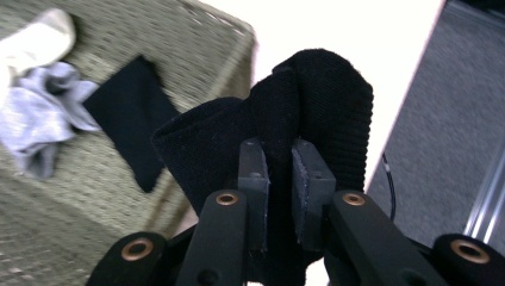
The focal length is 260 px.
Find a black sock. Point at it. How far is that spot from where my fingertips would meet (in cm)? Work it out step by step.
Where the fingertips would meet: at (272, 162), depth ≈ 11.2 cm
Black sock: at (135, 119), depth ≈ 27.6 cm
Ahead = object depth − fingertip depth = 27.6 − 11.2 = 16.4 cm
Right of the fingertips ≈ -13.3 cm
Down from the fingertips ≈ -3.4 cm
Total distance = √(ahead² + right² + down²) = √(16.4² + (-13.3)² + (-3.4)²) = 21.4 cm
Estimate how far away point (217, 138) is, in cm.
11.4
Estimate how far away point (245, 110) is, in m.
0.117
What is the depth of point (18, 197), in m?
0.284
